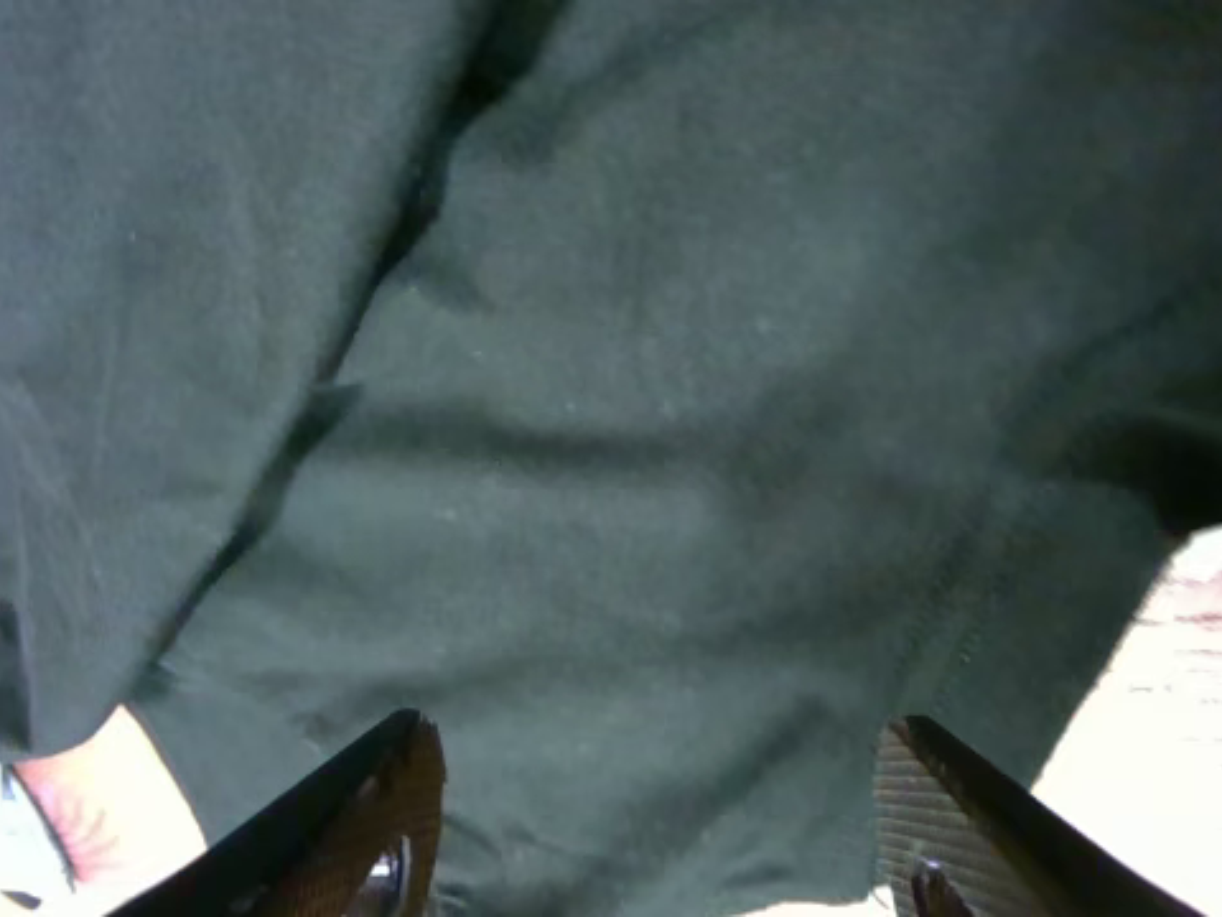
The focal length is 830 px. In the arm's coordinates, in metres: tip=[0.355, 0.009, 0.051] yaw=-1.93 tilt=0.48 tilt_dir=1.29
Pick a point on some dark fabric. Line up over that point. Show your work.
Dark fabric: pixel (617, 378)
Spot straight below the gripper: (824, 515)
Offset right in the picture ≈ -0.042 m
Offset up in the picture ≈ 0.017 m
Picture right, in the arm's axes = (cos(yaw), sin(yaw)) = (cos(-1.93), sin(-1.93)) = (-0.352, -0.936)
Picture up, in the arm's axes = (-sin(yaw), cos(yaw)) = (0.936, -0.352)
Move = offset right × picture right + offset up × picture up = -0.042 × (-0.352, -0.936) + 0.017 × (0.936, -0.352) = (0.031, 0.033) m
New position = tip + move = (0.355, 0.009) + (0.031, 0.033) = (0.386, 0.042) m
Length of the move = √(0.031² + 0.033²) = 0.045 m
Already lined up (within 0.02 m)? 0.045 ≥ 0.02, so no
